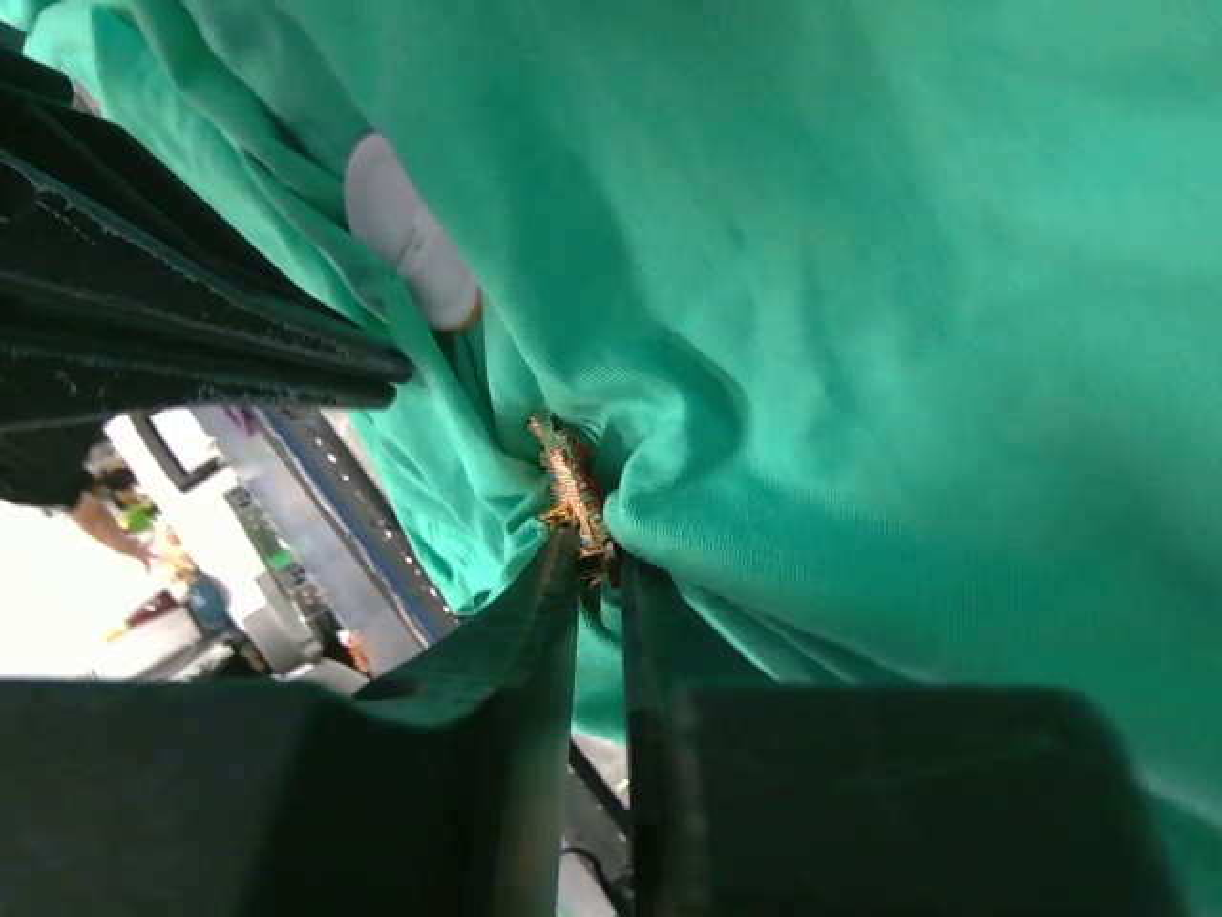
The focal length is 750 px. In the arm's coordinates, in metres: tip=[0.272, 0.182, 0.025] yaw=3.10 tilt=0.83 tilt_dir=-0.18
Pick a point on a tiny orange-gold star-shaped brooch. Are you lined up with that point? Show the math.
Tiny orange-gold star-shaped brooch: pixel (566, 457)
Going straight down, the gripper lands at: (599, 547)
Gap right in the picture ≈ -0.015 m
Gap up in the picture ≈ 0.012 m
Picture right, in the arm's axes = (cos(yaw), sin(yaw)) = (cos(3.10), sin(3.10)) = (-0.999, 0.042)
Picture up, in the arm's axes = (-sin(yaw), cos(yaw)) = (-0.042, -0.999)
Move = gap right × picture right + gap up × picture up = -0.015 × (-0.999, 0.042) + 0.012 × (-0.042, -0.999) = (0.014, -0.013) m
Target = tip + move = (0.272, 0.182) + (0.014, -0.013) = (0.286, 0.169) m
Distance to move = √(0.014² + (-0.013)²) = 0.019 m
Lined up (within 0.02 m)? 0.019 < 0.02, so yes
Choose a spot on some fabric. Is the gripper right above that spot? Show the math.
Fabric: pixel (860, 272)
Going straight down, the gripper lands at: (599, 547)
Gap right in the picture ≈ 0.035 m
Gap up in the picture ≈ 0.073 m
Picture right, in the arm's axes = (cos(yaw), sin(yaw)) = (cos(3.10), sin(3.10)) = (-0.999, 0.042)
Picture up, in the arm's axes = (-sin(yaw), cos(yaw)) = (-0.042, -0.999)
Move = gap right × picture right + gap up × picture up = 0.035 × (-0.999, 0.042) + 0.073 × (-0.042, -0.999) = (-0.038, -0.071) m
Target = tip + move = (0.272, 0.182) + (-0.038, -0.071) = (0.234, 0.111) m
Distance to move = √((-0.038)² + (-0.071)²) = 0.081 m
Lined up (within 0.02 m)? 0.081 ≥ 0.02, so no
